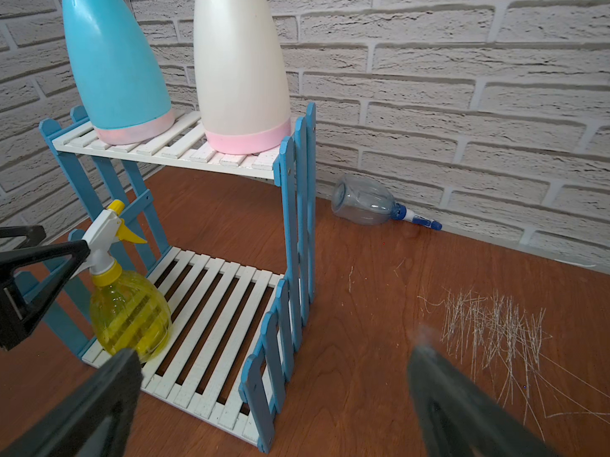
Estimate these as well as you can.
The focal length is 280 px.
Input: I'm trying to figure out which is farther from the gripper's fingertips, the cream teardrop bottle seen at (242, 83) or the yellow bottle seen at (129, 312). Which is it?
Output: yellow bottle
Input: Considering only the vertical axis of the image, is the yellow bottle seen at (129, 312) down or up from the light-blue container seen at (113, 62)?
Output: down
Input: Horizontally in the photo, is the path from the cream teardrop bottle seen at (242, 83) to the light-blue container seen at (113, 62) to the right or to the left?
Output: left
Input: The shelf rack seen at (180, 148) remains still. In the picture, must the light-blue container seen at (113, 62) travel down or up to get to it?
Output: down
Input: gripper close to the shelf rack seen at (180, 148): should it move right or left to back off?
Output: right
